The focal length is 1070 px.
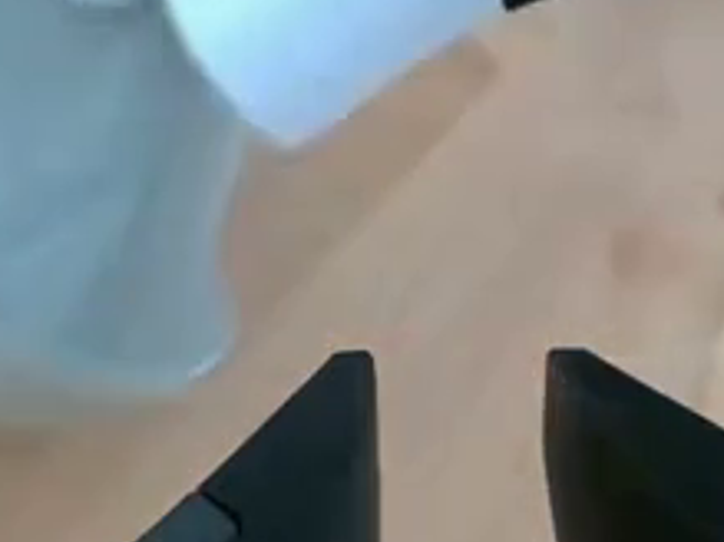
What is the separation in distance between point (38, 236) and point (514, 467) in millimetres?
167

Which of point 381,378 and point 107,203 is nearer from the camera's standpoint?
point 107,203

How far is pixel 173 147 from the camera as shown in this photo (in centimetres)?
30.1

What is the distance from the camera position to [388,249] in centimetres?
35.3

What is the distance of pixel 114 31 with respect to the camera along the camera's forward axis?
319 millimetres

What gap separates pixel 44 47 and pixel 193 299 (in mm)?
111

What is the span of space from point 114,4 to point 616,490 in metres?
0.269

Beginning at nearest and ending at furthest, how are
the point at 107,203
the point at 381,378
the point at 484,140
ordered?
the point at 107,203 → the point at 381,378 → the point at 484,140

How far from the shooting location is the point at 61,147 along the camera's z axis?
0.976 ft

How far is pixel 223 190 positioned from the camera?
254 mm

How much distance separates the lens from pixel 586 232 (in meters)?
0.409

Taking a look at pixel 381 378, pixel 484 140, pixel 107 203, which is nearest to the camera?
pixel 107 203

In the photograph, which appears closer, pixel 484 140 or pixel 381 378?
pixel 381 378

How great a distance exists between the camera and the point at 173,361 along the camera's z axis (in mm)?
217

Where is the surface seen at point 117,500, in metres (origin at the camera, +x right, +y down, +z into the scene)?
(-0.061, 0.057, 0.273)

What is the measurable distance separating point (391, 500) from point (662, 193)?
19.7cm

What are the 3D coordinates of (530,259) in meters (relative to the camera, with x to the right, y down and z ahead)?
(0.061, -0.005, 0.388)

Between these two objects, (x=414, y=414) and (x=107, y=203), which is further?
(x=414, y=414)

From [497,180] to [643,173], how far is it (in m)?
0.083

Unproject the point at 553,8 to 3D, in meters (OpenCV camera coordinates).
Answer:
(0.081, -0.111, 0.447)

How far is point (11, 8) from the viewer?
30.2 cm

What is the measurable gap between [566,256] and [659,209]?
0.210 feet

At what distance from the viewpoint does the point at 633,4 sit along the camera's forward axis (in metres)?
0.481
